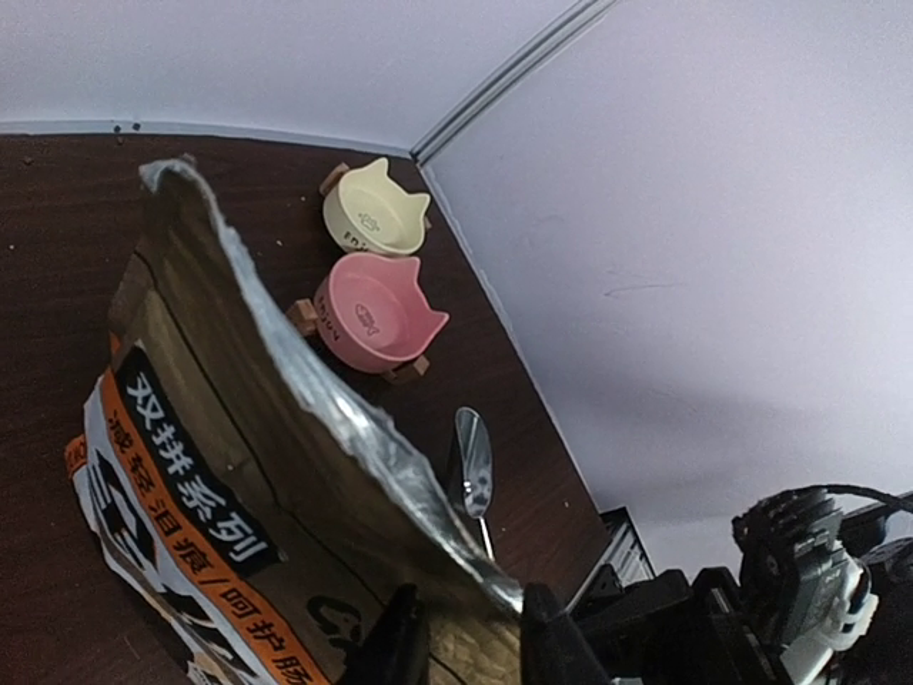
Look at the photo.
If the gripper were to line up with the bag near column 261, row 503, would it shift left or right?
left
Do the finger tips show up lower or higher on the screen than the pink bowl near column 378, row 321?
lower
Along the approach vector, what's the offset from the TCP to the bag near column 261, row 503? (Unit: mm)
6 millimeters
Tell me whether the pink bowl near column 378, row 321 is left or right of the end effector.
left
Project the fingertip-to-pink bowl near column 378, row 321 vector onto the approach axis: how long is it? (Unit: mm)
418 millimeters
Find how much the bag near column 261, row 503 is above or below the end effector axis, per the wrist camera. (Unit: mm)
up 22 millimeters
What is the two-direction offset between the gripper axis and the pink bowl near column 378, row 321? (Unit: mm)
left 103 millimeters, down 89 millimeters
